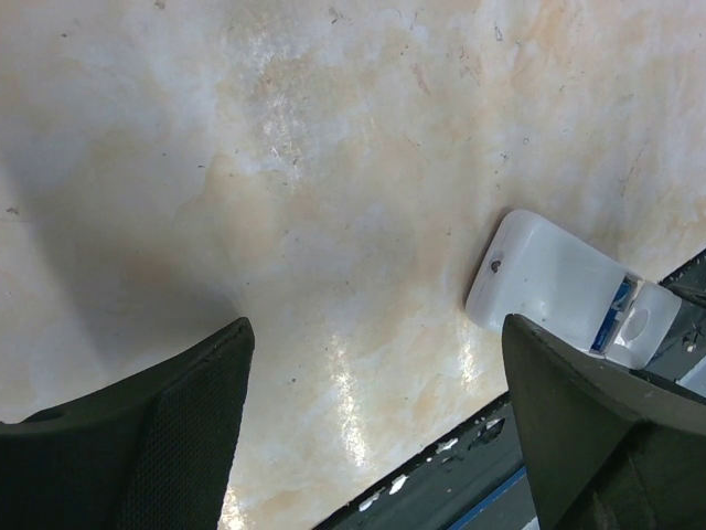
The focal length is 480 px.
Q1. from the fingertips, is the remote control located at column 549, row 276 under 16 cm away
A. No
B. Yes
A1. B. Yes

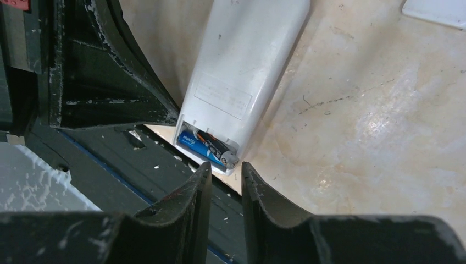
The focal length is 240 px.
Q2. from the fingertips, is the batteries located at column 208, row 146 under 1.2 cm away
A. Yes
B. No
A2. B. No

